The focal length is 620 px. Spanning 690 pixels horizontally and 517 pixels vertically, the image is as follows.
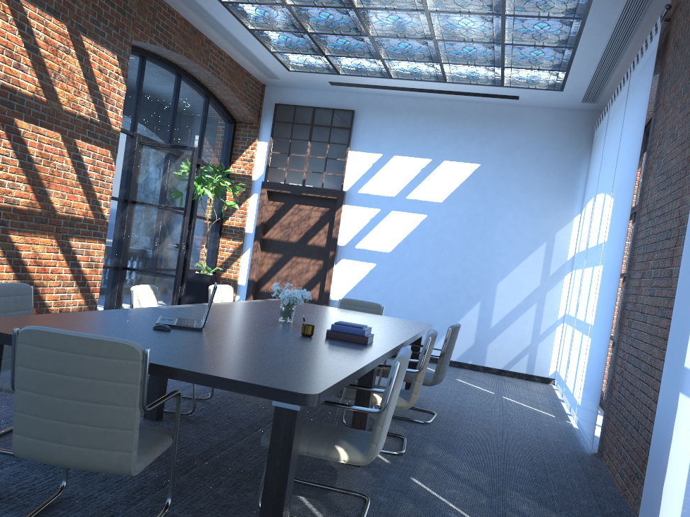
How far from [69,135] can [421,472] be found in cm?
449

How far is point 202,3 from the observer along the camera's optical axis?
7188mm

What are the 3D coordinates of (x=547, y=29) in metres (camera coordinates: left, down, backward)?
(-2.09, -2.36, -6.55)

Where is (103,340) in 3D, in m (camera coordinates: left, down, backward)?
(0.93, 0.32, -2.40)

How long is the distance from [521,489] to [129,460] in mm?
2754

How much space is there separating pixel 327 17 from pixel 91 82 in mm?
2647

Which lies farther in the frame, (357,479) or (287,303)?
(287,303)

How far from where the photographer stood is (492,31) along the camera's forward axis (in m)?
6.80

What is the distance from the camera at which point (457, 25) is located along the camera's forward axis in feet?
22.2

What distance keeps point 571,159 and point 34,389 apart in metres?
8.28

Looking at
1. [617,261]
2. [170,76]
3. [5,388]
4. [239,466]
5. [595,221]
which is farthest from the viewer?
[170,76]

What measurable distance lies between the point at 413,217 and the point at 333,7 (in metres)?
3.72

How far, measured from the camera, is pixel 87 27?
6.07 meters

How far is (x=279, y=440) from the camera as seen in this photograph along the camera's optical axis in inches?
100

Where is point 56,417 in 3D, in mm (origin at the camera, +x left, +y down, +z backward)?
(1148, 631, -2458)

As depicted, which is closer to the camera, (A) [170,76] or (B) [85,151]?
(B) [85,151]

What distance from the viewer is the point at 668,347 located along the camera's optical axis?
11.5 ft

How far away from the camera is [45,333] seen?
242 cm

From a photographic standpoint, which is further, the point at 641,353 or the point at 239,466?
the point at 641,353

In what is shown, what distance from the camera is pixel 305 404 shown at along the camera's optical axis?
244 cm

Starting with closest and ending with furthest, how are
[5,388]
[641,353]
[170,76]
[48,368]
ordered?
[48,368] < [5,388] < [641,353] < [170,76]

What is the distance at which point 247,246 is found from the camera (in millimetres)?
10287

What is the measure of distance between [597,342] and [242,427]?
11.3ft
